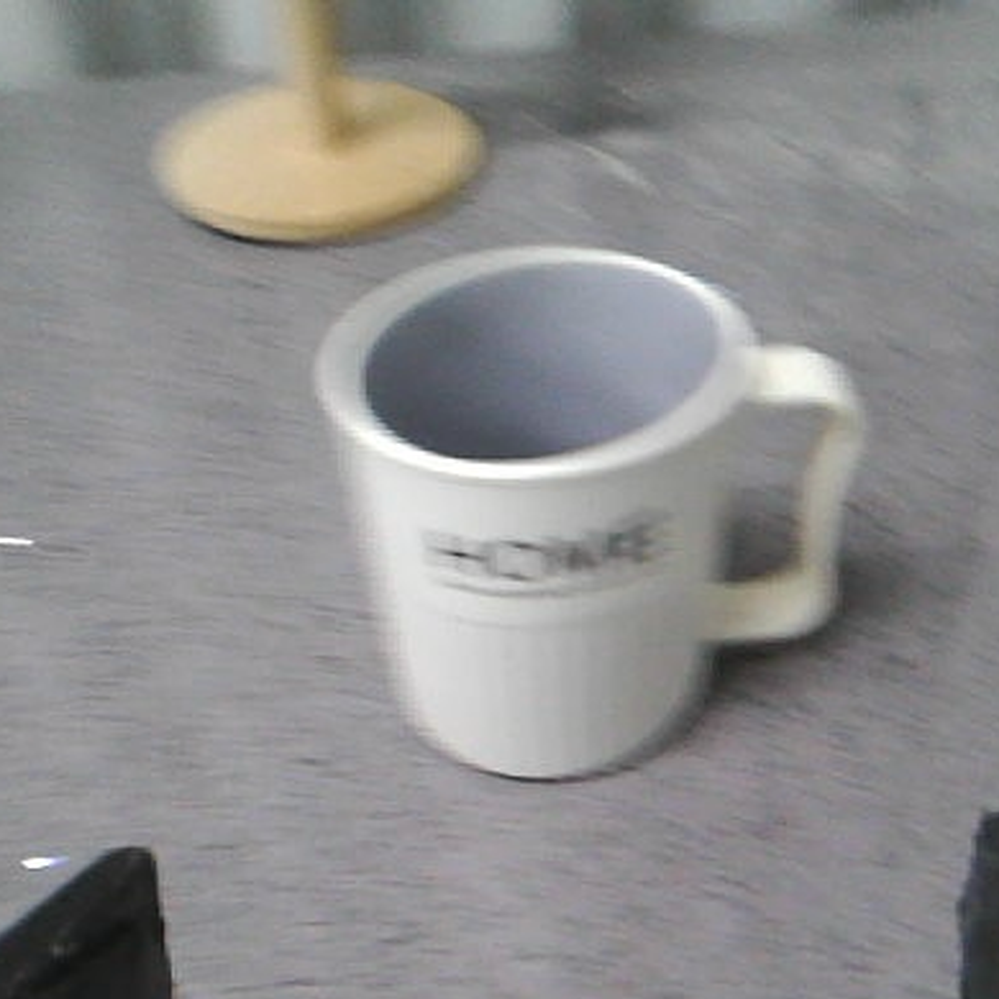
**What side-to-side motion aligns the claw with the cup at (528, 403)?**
0.4 inches left

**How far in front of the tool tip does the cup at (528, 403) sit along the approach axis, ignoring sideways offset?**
7.9 inches

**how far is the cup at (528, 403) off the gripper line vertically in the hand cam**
0.2 inches up

